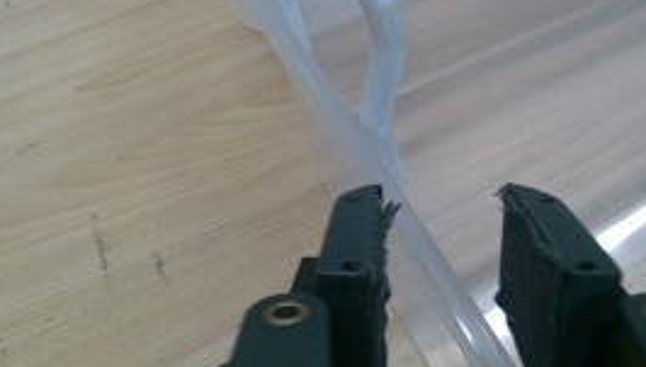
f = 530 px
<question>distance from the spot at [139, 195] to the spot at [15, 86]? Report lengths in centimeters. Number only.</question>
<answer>10.7</answer>
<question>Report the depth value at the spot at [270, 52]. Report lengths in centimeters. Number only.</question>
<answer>28.9</answer>
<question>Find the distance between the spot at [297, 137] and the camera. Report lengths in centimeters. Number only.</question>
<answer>25.6</answer>
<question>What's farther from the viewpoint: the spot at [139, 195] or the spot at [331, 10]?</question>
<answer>spot at [331, 10]</answer>
